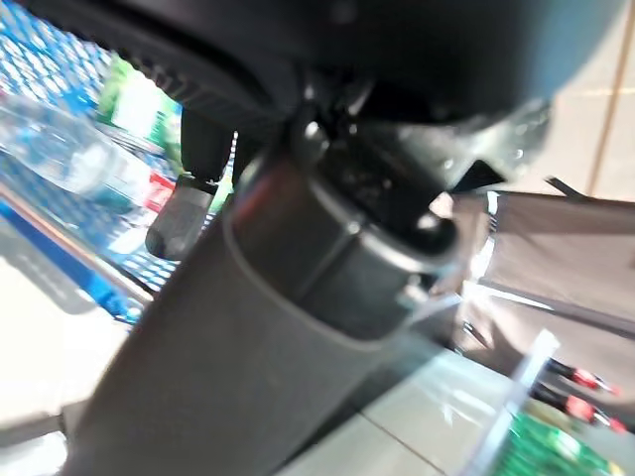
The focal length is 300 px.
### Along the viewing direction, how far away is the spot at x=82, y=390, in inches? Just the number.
18.1

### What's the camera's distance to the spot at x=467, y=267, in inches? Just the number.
54.8

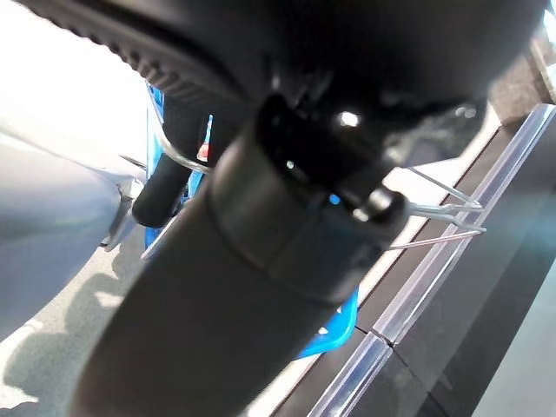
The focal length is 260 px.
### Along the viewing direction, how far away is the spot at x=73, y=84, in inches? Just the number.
14.5

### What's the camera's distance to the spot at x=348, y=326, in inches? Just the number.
12.2

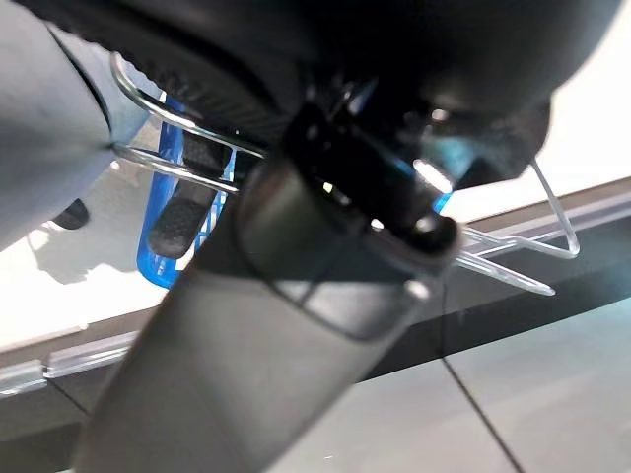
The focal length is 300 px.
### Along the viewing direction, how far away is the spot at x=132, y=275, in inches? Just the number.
21.0

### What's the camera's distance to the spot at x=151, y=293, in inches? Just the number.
22.0

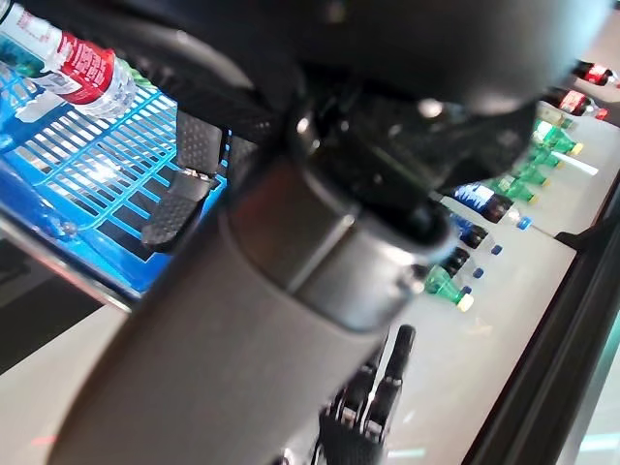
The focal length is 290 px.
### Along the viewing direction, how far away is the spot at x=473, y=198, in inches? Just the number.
22.9

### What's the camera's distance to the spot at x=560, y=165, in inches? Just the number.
35.9

